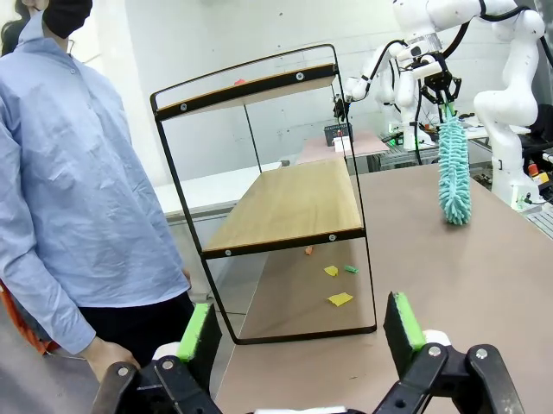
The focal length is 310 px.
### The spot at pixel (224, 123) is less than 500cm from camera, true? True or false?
true

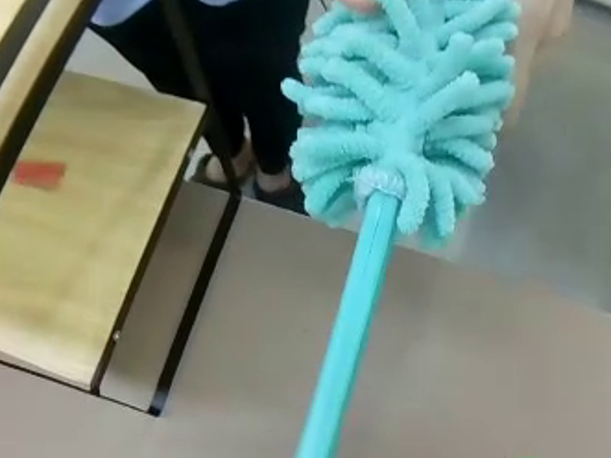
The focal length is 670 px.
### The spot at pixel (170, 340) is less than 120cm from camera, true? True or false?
true

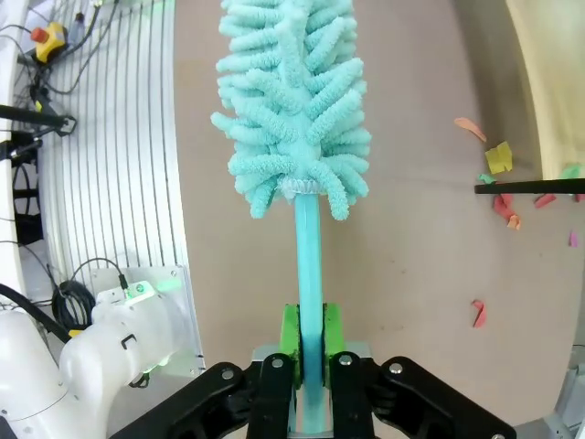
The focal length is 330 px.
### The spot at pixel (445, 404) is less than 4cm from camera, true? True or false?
false

